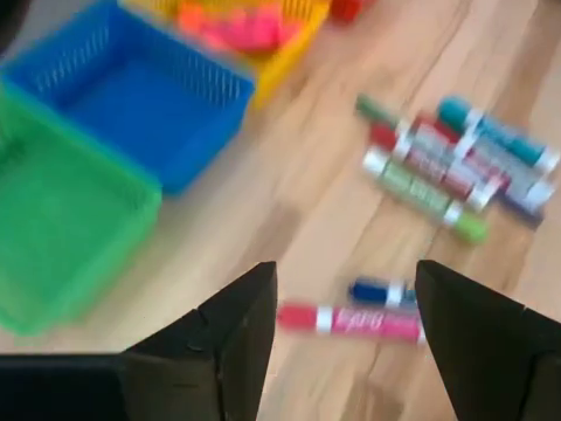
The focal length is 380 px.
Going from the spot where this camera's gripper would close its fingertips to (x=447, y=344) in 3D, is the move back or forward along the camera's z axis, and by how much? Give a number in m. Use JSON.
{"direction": "back", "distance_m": 0.024}

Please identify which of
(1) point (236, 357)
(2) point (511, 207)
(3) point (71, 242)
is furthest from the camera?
(2) point (511, 207)

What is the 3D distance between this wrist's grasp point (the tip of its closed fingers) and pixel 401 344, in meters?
0.196

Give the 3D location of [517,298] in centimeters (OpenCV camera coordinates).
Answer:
(19.3, 7.2, 29.0)

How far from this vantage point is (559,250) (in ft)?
1.010

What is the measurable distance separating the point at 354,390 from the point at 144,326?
0.154 metres

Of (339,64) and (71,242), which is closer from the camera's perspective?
(71,242)

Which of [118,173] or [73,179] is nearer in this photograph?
[118,173]

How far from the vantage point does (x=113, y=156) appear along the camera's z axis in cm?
26.6

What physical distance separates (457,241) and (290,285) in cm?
14.7

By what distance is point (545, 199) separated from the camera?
0.315 m

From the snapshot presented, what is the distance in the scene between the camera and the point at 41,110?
0.913 ft

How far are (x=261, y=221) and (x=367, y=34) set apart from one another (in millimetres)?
249

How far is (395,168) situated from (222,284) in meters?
0.172

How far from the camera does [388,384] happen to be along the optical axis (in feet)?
0.857

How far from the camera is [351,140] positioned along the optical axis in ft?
1.138

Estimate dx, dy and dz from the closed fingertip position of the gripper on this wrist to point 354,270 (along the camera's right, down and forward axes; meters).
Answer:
(0.039, 0.028, 0.188)

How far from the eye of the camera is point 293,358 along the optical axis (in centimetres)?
26.7

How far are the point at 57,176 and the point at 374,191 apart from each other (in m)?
0.258

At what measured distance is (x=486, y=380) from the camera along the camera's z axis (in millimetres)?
68

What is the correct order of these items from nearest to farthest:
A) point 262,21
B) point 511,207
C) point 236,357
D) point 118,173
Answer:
point 236,357 < point 118,173 < point 511,207 < point 262,21

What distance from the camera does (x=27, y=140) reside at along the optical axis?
31.4 cm

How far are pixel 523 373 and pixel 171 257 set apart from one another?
0.876ft

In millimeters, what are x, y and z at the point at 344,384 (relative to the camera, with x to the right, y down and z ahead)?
(45, 122, 261)

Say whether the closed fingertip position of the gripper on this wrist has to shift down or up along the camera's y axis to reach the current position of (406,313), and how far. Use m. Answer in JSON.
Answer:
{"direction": "down", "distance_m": 0.055}

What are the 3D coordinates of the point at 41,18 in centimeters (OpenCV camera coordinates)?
(-23.3, -18.9, 39.3)

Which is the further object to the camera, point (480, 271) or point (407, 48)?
point (407, 48)
